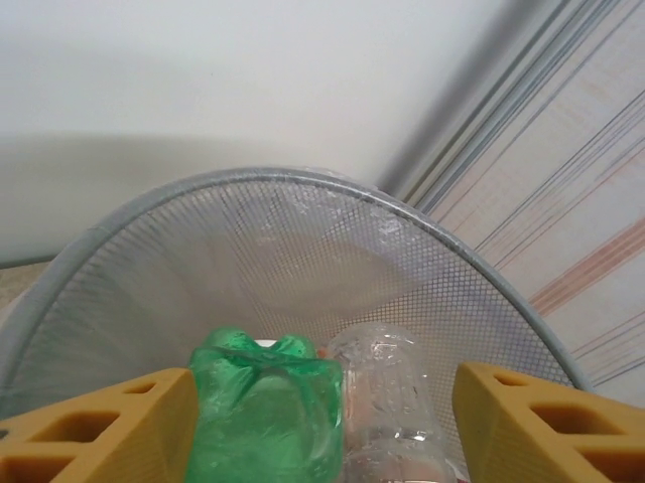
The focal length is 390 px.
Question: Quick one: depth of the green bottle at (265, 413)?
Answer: 11.6 centimeters

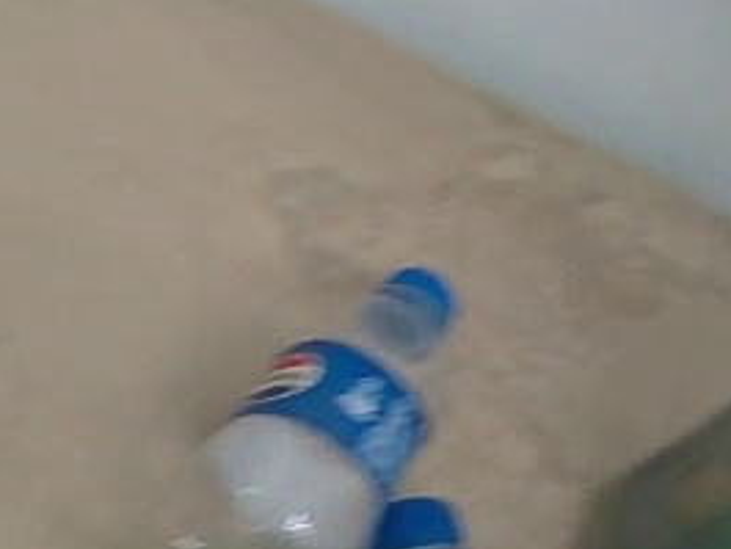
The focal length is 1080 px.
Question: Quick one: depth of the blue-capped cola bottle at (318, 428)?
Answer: 32.5 centimeters

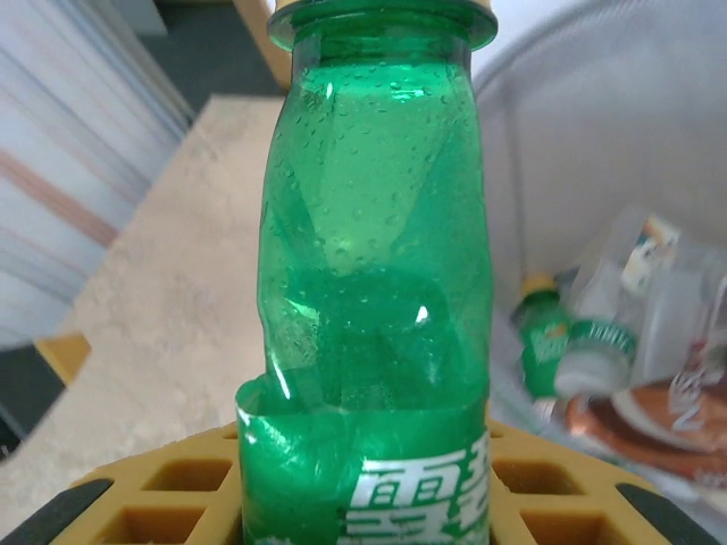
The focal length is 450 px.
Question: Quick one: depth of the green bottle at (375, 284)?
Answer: 6.0 centimeters

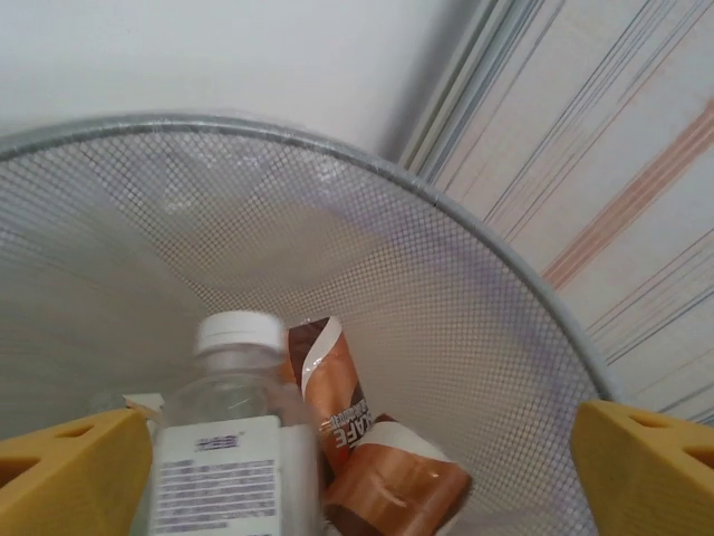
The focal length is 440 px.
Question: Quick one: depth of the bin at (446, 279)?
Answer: 23.5 centimeters

